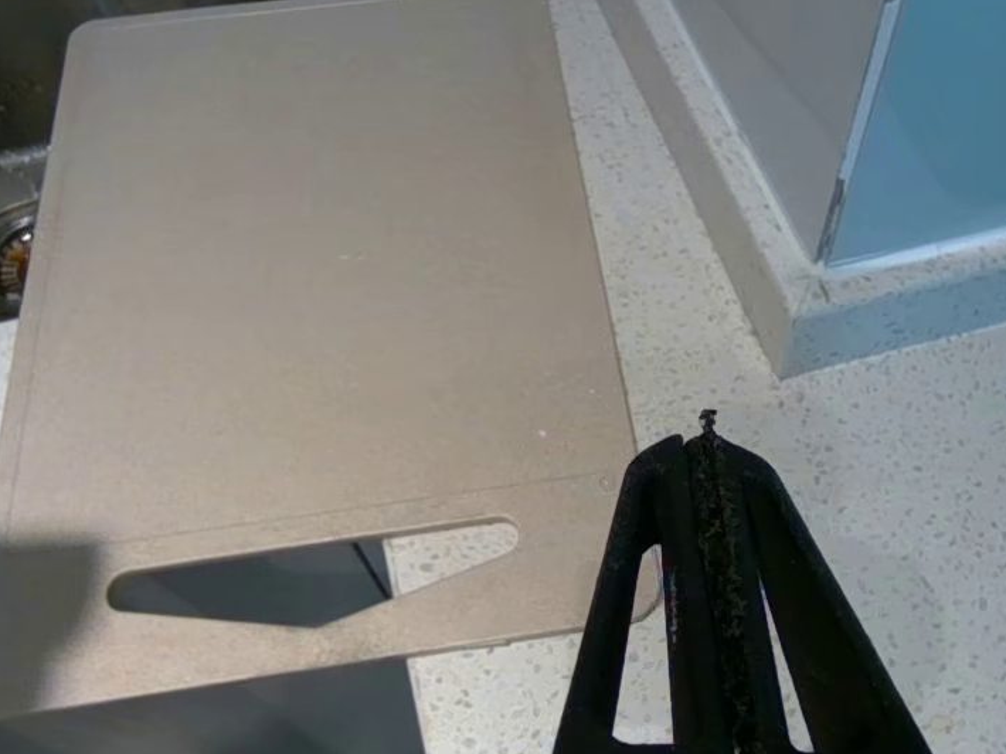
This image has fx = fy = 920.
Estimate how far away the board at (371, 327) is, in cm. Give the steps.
Real size ≈ 24.9 cm
Endpoints: (9, 375), (608, 297)
Size in the image = √((608 - 9)² + (375 - 297)²) = 604 px
Depth = focal length × real size / size in the image = 920 × 24.9 / 604 = 37.9 cm
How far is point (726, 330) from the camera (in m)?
0.37
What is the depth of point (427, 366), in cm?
36.7
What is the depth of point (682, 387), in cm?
36.2
